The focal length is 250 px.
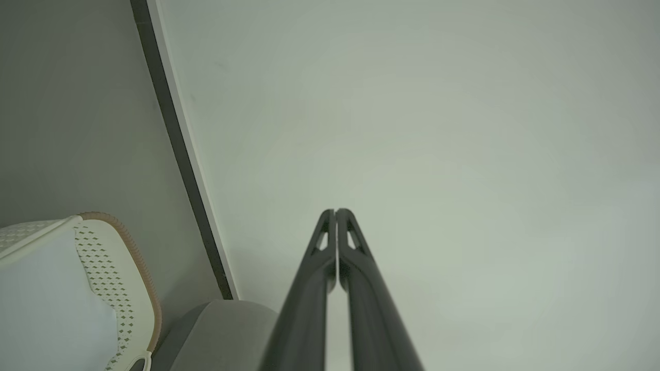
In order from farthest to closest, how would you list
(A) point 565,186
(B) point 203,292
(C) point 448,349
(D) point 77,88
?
1. (C) point 448,349
2. (B) point 203,292
3. (A) point 565,186
4. (D) point 77,88

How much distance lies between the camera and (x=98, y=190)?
1.616ft

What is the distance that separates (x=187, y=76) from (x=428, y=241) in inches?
33.64

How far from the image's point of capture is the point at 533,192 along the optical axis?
0.728 meters

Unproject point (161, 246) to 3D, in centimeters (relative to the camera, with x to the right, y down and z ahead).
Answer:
(-46.5, 13.4, 67.5)

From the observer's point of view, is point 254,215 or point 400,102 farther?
point 254,215

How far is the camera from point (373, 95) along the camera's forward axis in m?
0.635

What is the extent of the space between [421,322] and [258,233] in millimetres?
752

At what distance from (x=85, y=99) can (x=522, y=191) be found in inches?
42.94

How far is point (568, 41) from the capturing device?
1.798ft

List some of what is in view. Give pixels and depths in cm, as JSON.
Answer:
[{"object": "bare wall", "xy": [438, 129], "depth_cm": 66.6}]

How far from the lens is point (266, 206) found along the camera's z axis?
2.631 ft

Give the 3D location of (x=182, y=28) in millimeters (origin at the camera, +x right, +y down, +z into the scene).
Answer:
(-356, -405, 581)

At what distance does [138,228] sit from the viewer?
1.959 ft

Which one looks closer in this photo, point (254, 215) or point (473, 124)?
point (473, 124)

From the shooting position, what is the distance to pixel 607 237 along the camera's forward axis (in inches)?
30.64

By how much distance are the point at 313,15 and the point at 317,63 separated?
99 millimetres

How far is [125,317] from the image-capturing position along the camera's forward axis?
0.461 metres
